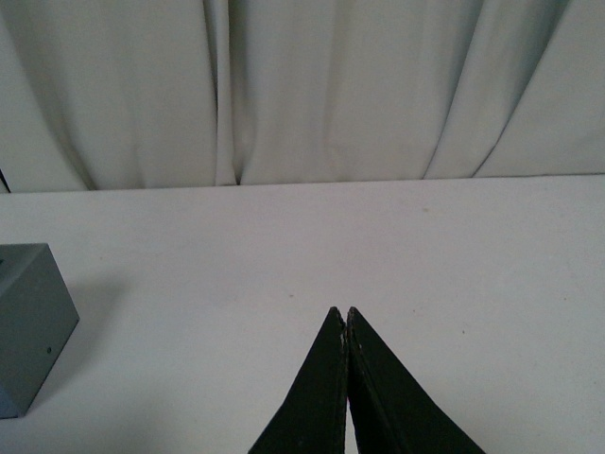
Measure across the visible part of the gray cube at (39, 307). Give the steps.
Real size ≈ 10.6 cm
Edge pixels: (39, 244), (39, 389)
Size in pixels = 389 − 244 = 145 px
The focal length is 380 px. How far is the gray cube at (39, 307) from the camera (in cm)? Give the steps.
Depth = focal length × real size / size in pixels = 380 × 10.6 / 145 = 27.8 cm
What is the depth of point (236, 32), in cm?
44.6
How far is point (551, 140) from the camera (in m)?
0.563
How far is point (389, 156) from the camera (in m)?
0.569
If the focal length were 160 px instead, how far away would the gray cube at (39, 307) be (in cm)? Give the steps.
Depth = focal length × real size / size in pixels = 160 × 10.6 / 145 = 11.7 cm
